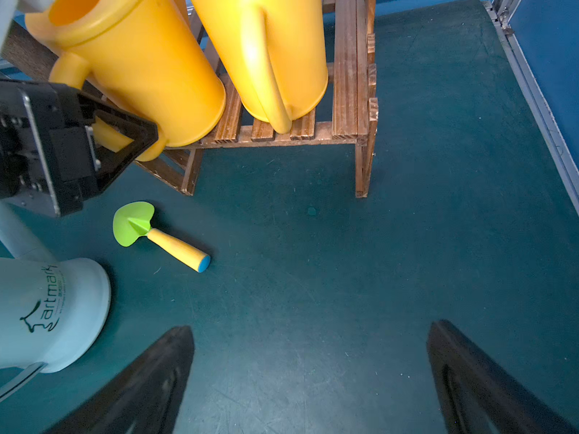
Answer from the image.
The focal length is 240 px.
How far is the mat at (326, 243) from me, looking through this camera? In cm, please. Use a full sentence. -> The image puts the mat at (326, 243) at a depth of 34.8 centimetres.
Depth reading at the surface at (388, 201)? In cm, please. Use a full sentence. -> Seen from the camera, the surface at (388, 201) lies at a depth of 34.7 centimetres.
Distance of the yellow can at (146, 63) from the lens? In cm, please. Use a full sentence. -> In this image, the depth of the yellow can at (146, 63) is roughly 18.0 centimetres.
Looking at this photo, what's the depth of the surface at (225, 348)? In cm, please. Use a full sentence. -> The surface at (225, 348) sits 33.3 centimetres from the camera.
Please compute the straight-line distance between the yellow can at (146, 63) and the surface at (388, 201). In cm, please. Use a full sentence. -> The actual distance between the yellow can at (146, 63) and the surface at (388, 201) is close to 31.3 centimetres.
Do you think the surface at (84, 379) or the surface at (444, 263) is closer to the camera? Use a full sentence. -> Out of the surface at (84, 379) and the surface at (444, 263), closest to the camera is the surface at (444, 263).
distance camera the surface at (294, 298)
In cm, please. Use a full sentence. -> The surface at (294, 298) has a depth from the camera of 33.4 centimetres.
